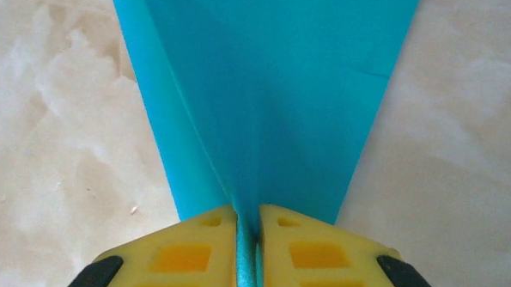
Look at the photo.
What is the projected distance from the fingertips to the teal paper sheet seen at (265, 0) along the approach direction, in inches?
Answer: 1.4
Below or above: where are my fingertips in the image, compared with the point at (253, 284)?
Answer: above
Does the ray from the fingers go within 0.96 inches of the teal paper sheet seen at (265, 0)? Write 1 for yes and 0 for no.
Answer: 0
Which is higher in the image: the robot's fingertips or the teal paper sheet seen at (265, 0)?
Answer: the teal paper sheet seen at (265, 0)
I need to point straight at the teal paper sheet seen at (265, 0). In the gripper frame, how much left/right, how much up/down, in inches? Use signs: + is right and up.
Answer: 0.2, 2.1
